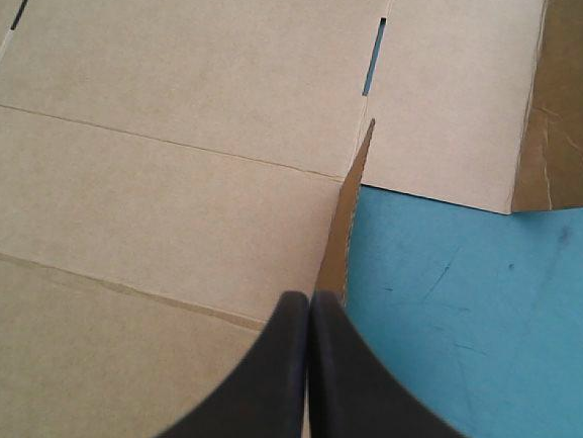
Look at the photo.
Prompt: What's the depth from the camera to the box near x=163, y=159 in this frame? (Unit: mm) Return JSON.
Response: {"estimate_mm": 349}

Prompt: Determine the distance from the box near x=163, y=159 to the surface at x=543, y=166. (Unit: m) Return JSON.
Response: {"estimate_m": 0.25}

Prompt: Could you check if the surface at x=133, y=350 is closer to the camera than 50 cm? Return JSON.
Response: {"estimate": true}

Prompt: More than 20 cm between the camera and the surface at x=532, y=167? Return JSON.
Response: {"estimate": true}

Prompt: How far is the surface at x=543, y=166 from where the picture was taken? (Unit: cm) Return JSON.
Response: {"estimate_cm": 31}

